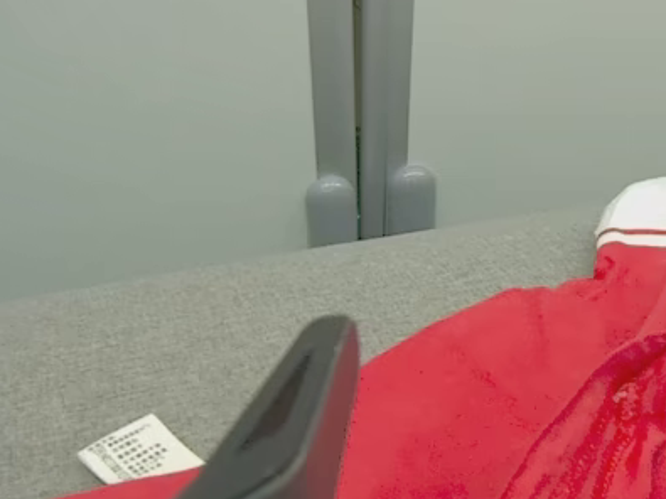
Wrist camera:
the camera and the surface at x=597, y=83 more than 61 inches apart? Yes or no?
No.
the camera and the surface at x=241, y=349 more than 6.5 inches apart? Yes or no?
Yes.
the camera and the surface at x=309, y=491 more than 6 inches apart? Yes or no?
No.
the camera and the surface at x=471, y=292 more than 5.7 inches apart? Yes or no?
Yes.
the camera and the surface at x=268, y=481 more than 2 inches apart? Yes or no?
Yes.
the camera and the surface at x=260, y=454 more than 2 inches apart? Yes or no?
Yes.
